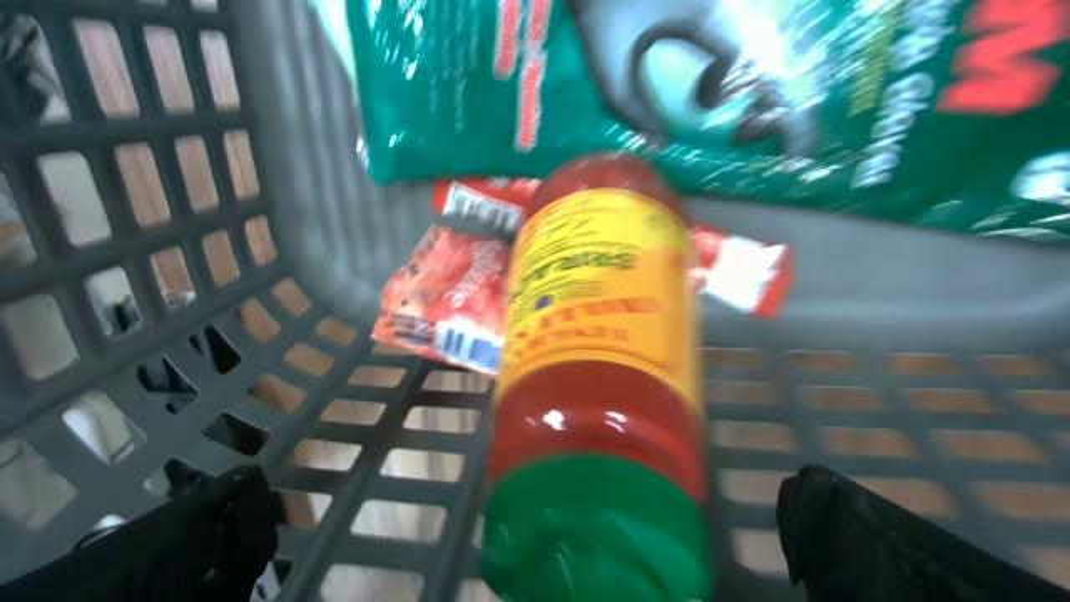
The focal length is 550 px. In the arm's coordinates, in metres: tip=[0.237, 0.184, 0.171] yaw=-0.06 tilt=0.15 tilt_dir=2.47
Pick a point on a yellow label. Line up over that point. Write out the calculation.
Yellow label: pixel (599, 285)
Spot straight below the gripper: (546, 419)
Gap right in the image ≈ 0.010 m
Gap up in the image ≈ 0.019 m
Image right, in the arm's axes = (cos(yaw), sin(yaw)) = (cos(-0.06), sin(-0.06)) = (0.998, -0.060)
Image up, in the arm's axes = (-sin(yaw), cos(yaw)) = (0.060, 0.998)
Move = gap right * image right + gap up * image up = 0.010 * (0.998, -0.060) + 0.019 * (0.060, 0.998) = (0.011, 0.018) m
Target = tip + move = (0.237, 0.184) + (0.011, 0.018) = (0.248, 0.202) m
Distance to move = sqrt(0.011^2 + 0.018^2) = 0.021 m
Lined up already (within 0.02 m)? 0.021 >= 0.02, so no
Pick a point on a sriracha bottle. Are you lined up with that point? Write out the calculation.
Sriracha bottle: pixel (596, 525)
Spot straight below the gripper: (546, 419)
Gap right in the image ≈ 0.012 m
Gap up in the image ≈ -0.008 m
Image right, in the arm's axes = (cos(yaw), sin(yaw)) = (cos(-0.06), sin(-0.06)) = (0.998, -0.060)
Image up, in the arm's axes = (-sin(yaw), cos(yaw)) = (0.060, 0.998)
Move = gap right * image right + gap up * image up = 0.012 * (0.998, -0.060) + (-0.008) * (0.060, 0.998) = (0.011, -0.009) m
Target = tip + move = (0.237, 0.184) + (0.011, -0.009) = (0.248, 0.175) m
Distance to move = sqrt(0.011^2 + (-0.009)^2) = 0.014 m
Lined up (within 0.02 m)? 0.014 < 0.02, so yes
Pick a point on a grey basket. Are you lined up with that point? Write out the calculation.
Grey basket: pixel (896, 385)
Spot straight below the gripper: (546, 419)
Gap right in the image ≈ 0.126 m
Gap up in the image ≈ -0.037 m, ignoring height (the point only appears above the landing spot because of the viewpoint)
Image right, in the arm's axes = (cos(yaw), sin(yaw)) = (cos(-0.06), sin(-0.06)) = (0.998, -0.060)
Image up, in the arm's axes = (-sin(yaw), cos(yaw)) = (0.060, 0.998)
Move = gap right * image right + gap up * image up = 0.126 * (0.998, -0.060) + (-0.037) * (0.060, 0.998) = (0.124, -0.044) m
Target = tip + move = (0.237, 0.184) + (0.124, -0.044) = (0.361, 0.140) m
Distance to move = sqrt(0.124^2 + (-0.044)^2) = 0.132 m
Lined up (within 0.02 m)? 0.132 >= 0.02, so no
